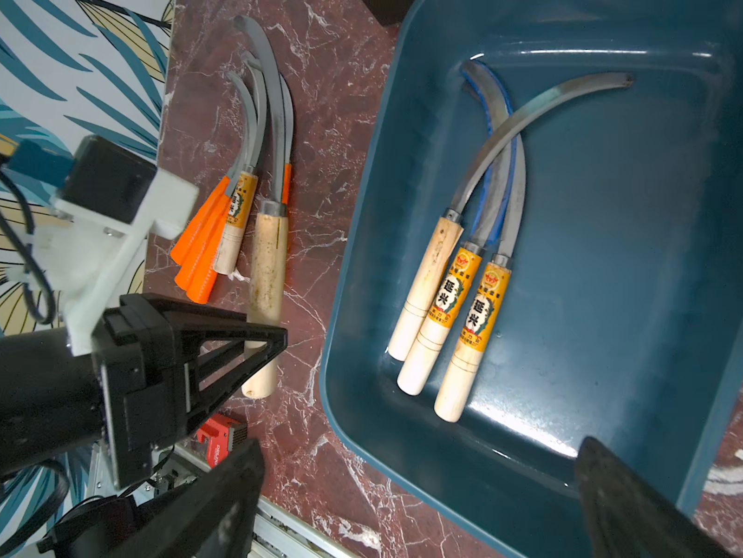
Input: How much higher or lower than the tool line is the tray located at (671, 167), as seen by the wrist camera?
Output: 5.2 cm up
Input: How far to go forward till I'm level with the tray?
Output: 17.1 cm
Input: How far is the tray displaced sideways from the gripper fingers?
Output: 18.0 cm to the right
